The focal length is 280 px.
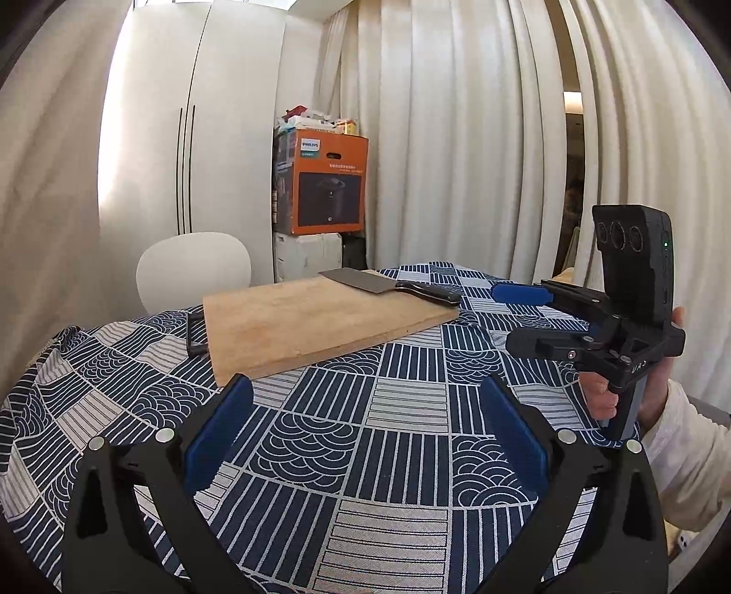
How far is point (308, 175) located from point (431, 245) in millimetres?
648

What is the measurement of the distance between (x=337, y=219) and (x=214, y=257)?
0.741 m

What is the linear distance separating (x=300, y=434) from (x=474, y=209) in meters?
1.044

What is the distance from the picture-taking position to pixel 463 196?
3.307ft

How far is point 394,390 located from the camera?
25.8 cm

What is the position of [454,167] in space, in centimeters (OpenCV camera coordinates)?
(35.7, -52.2, 99.7)

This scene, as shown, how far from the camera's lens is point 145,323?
1.101 ft

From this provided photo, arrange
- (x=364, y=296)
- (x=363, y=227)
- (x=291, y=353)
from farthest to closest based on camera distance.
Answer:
(x=363, y=227) → (x=364, y=296) → (x=291, y=353)

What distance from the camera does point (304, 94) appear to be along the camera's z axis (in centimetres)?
131.7

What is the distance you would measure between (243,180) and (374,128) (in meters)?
0.734

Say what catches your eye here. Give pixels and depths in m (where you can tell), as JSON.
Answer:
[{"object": "cleaver", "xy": [389, 286], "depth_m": 0.478}, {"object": "sleeve", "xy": [685, 462]}, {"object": "chair", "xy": [194, 270], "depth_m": 0.739}, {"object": "board", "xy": [320, 325], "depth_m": 0.352}, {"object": "patterned tablecloth", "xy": [389, 411], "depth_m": 0.231}, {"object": "orange box", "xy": [327, 183], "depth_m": 1.275}]

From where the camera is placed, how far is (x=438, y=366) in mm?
298

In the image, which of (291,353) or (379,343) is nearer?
(291,353)

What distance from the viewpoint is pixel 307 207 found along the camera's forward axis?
1.266 meters

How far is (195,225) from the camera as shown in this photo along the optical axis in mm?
1154

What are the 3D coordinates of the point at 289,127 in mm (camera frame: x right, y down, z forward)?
(-368, -834, 1160)

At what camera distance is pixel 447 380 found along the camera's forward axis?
0.273m

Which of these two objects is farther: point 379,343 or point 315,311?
point 315,311
